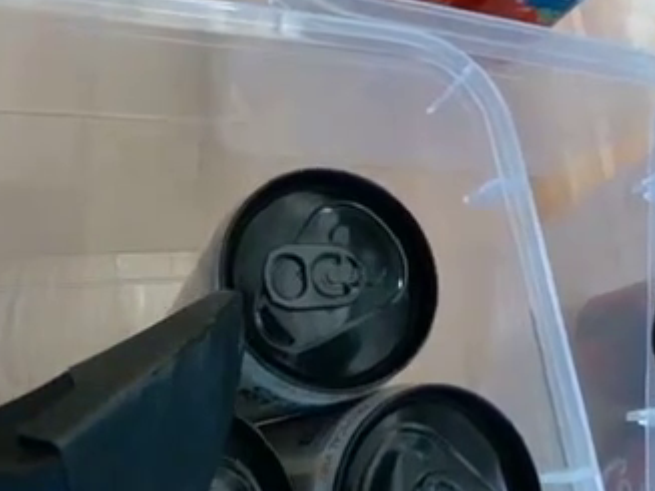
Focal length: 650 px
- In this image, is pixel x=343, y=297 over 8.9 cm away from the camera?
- Yes.
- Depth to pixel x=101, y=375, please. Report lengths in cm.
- 8 cm.
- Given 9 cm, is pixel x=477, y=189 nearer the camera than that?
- No.
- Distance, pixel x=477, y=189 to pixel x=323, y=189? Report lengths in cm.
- 7 cm.
